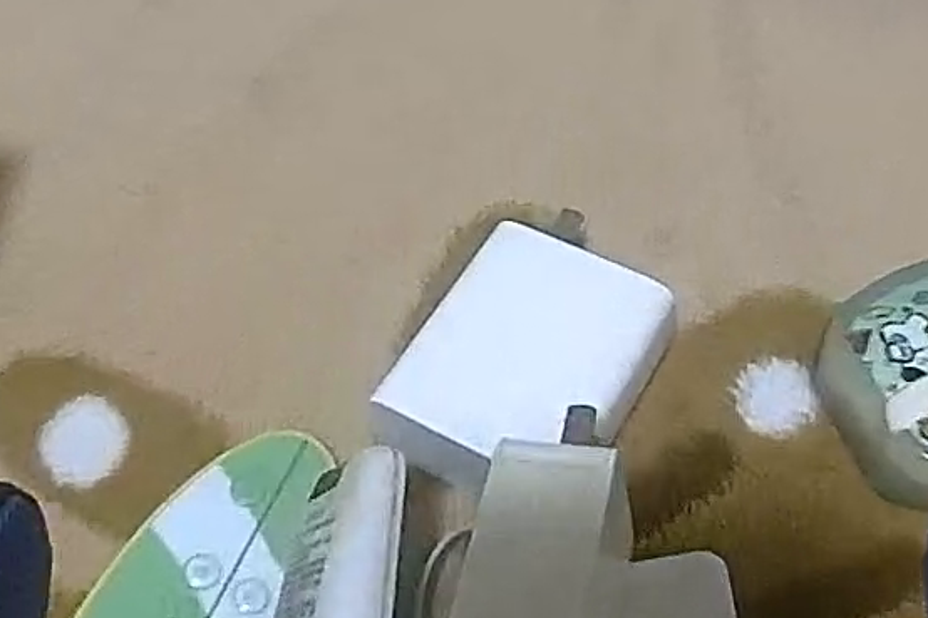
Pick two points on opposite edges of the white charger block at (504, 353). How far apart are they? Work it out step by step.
Physical size ≈ 5.2 cm
Opposite edges: (433, 307), (614, 425)
Size in the image = sqrt((614 - 433)^2 + (425 - 307)^2) = 216 px
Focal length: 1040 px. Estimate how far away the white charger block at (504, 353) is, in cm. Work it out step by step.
Distance from the camera = focal length * physical size / size in the image = 1040 * 5.2 / 216 = 25.0 cm
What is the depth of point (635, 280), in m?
0.249
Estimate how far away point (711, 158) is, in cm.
30.8
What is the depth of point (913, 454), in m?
0.214
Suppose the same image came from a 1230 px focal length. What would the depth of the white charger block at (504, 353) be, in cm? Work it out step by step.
Distance from the camera = focal length * physical size / size in the image = 1230 * 5.2 / 216 = 29.6 cm
